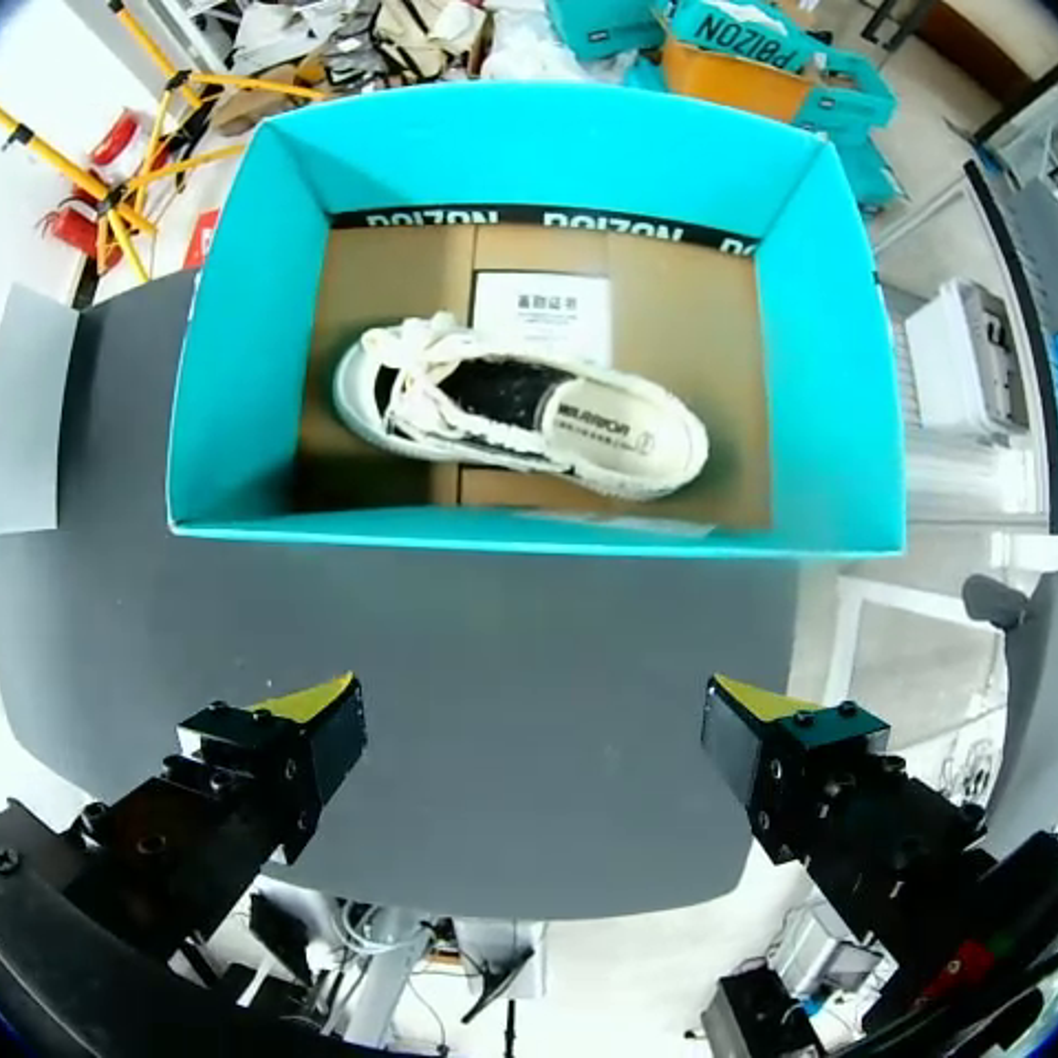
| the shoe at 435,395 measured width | 3 in. |
